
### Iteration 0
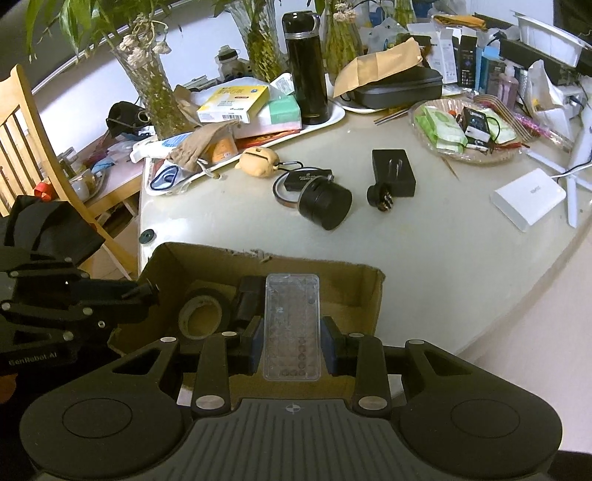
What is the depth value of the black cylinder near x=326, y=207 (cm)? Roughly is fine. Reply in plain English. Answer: The photo places the black cylinder near x=326, y=207 at a depth of 32 centimetres.

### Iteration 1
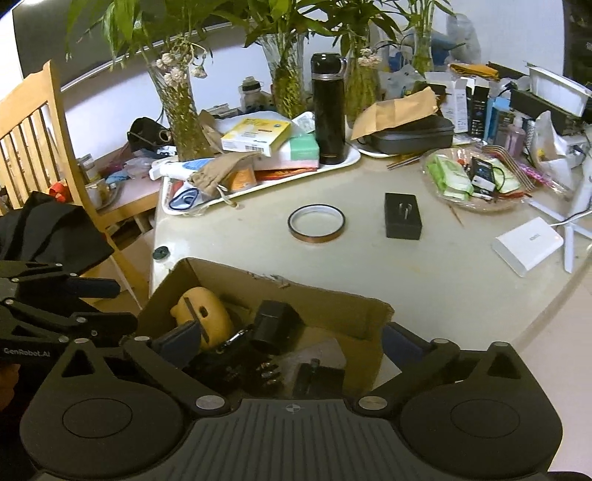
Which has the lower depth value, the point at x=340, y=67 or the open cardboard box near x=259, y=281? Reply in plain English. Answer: Of the open cardboard box near x=259, y=281 and the point at x=340, y=67, the one nearer the lens is the open cardboard box near x=259, y=281.
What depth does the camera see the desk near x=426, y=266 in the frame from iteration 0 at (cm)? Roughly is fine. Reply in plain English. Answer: Relative to the camera, the desk near x=426, y=266 in the frame from iteration 0 sits at a depth of 30 centimetres.
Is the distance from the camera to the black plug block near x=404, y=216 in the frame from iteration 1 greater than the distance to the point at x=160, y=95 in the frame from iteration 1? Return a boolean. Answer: False
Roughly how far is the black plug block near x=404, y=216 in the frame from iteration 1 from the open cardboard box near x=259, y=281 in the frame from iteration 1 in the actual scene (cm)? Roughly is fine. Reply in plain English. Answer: A string stretched from the black plug block near x=404, y=216 in the frame from iteration 1 to the open cardboard box near x=259, y=281 in the frame from iteration 1 would measure 24 centimetres.
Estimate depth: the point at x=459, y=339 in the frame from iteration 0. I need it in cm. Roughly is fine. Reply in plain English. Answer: The estimated depth of the point at x=459, y=339 in the frame from iteration 0 from the camera is 24 centimetres.
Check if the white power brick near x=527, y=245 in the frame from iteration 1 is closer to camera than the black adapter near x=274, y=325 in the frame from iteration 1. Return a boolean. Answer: False
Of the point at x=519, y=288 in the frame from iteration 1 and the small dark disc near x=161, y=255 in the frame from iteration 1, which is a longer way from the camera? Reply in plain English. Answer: Out of the point at x=519, y=288 in the frame from iteration 1 and the small dark disc near x=161, y=255 in the frame from iteration 1, the one further from the camera is the small dark disc near x=161, y=255 in the frame from iteration 1.
